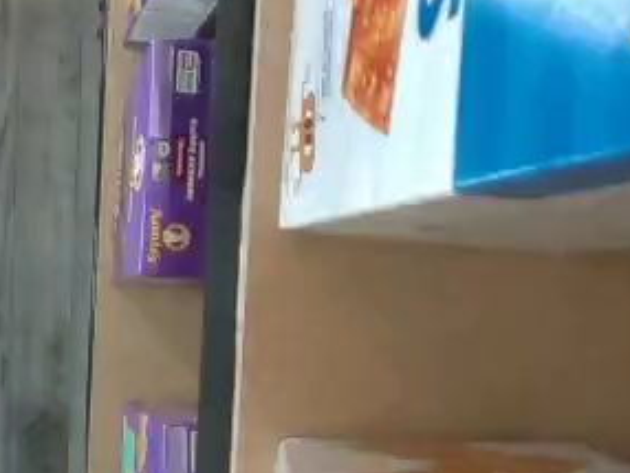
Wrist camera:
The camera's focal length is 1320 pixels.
From where the picture was taken, the surface at [73, 236] is about 103.4 centimeters away.
The distance between the lens and the surface at [373, 159] is 24.0 centimeters.
As the crow flies, the surface at [373, 159] to the surface at [576, 18] is 8.7 centimeters.
Between the surface at [567, 159] and the surface at [285, 251], the greater distance from the camera belongs to the surface at [285, 251].
The surface at [576, 18] is at a depth of 15.6 centimeters.
The estimated depth of the surface at [311, 201] from the camera is 28.9 centimeters.
Seen from the camera, the surface at [12, 236] lies at a depth of 102.3 centimeters.
Straight-line distance, the surface at [73, 236] to the surface at [12, 236]: 4.7 centimeters.
